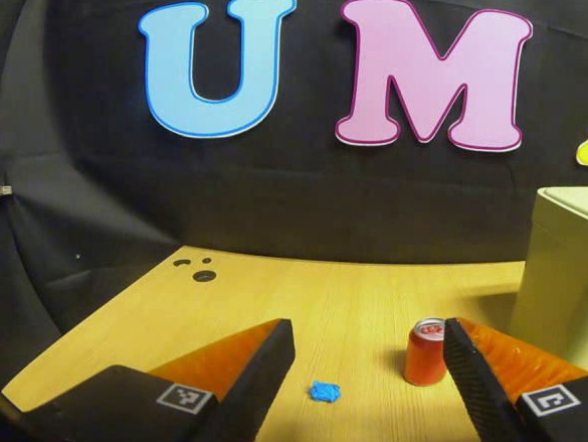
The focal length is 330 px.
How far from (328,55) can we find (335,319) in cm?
53.5

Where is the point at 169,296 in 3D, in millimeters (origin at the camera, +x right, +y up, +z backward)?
(-265, -181, -625)

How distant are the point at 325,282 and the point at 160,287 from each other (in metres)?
0.360

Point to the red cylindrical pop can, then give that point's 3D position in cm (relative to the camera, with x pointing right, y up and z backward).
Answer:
[424,350], at (14.7, -18.4, -34.0)

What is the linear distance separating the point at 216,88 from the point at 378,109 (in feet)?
1.028

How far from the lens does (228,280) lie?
0.692m

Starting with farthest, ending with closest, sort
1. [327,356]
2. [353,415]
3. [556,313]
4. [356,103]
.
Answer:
[356,103]
[327,356]
[353,415]
[556,313]

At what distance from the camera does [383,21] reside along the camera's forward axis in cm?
44.7

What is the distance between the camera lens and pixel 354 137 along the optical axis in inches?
22.16

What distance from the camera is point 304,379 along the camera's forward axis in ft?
1.371

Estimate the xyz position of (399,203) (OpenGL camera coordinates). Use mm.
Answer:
(209, 37, -615)

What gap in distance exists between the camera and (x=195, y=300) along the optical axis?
616mm

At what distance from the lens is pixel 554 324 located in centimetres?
28.8

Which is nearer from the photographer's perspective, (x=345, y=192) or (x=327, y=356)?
(x=327, y=356)

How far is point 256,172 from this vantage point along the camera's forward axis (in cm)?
64.4

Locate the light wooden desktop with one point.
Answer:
[346,303]

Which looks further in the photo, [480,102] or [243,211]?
[243,211]

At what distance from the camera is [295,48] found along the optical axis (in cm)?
51.0

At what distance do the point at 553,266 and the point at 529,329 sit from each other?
5.40 inches
